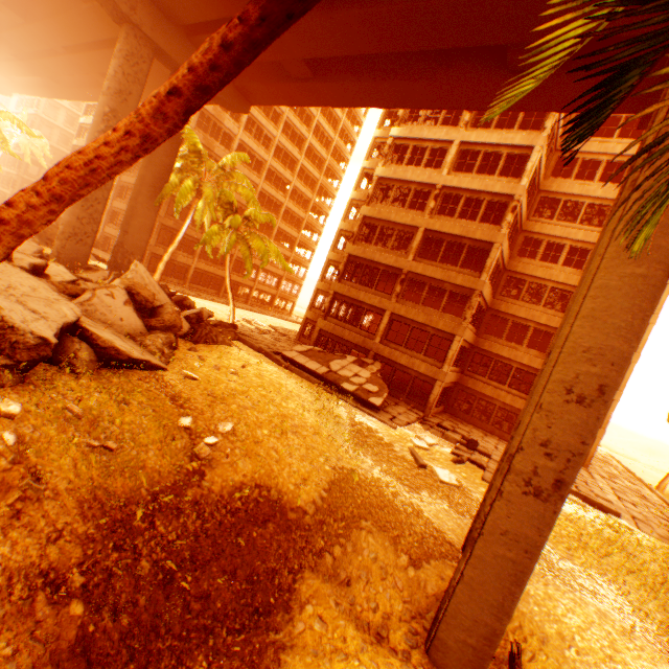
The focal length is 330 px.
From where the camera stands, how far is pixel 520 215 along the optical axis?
2225 cm

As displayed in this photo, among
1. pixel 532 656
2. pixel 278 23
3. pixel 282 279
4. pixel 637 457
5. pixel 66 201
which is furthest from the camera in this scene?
pixel 637 457

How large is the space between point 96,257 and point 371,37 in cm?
2587

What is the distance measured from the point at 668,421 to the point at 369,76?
35.8 metres

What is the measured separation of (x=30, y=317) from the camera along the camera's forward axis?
6.36 m

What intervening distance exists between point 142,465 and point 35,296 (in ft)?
13.9

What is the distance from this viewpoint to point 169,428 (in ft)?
25.8

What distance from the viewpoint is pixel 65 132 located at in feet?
172

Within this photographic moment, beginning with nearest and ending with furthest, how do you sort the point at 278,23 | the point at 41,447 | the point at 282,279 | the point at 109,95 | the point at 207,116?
the point at 278,23
the point at 41,447
the point at 109,95
the point at 207,116
the point at 282,279

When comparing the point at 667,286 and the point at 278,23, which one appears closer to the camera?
the point at 278,23

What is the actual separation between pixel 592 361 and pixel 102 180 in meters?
8.09

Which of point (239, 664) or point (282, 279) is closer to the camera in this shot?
point (239, 664)

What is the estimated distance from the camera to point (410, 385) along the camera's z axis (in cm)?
2191

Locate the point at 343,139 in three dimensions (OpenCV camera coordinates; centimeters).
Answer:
(134, -2945, 5053)

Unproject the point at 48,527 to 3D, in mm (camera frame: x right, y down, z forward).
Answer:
(-4240, 2860, 4961)

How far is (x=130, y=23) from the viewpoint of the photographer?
56.8ft

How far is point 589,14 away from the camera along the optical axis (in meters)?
10.4

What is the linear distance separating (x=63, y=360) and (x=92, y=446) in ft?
7.22

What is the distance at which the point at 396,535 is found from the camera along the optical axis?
9.46m

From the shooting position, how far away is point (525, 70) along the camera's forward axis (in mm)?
13391

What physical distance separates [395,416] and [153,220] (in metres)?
19.5

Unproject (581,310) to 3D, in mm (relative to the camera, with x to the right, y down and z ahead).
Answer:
(4934, -469, 6676)

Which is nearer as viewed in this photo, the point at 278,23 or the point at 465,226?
the point at 278,23
